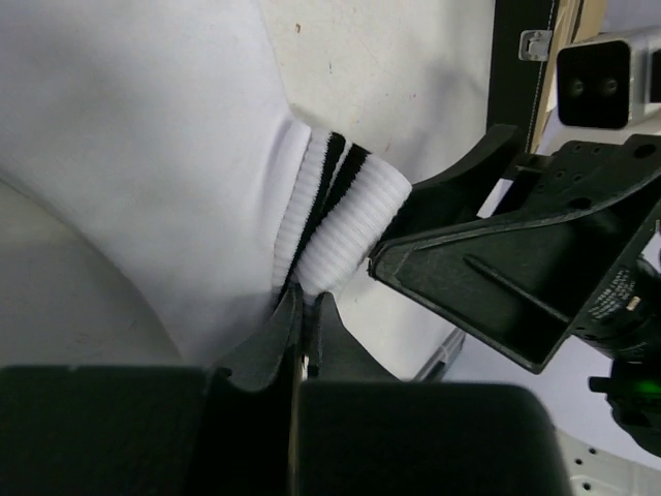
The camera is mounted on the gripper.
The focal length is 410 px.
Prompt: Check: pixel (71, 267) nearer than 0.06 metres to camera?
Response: no

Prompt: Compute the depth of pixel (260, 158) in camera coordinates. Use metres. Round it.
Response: 0.13

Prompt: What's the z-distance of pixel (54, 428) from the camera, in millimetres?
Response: 31

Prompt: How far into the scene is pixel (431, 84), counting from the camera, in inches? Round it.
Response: 10

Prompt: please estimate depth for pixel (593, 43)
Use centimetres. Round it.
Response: 19

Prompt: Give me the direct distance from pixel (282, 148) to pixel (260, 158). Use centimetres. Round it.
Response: 1

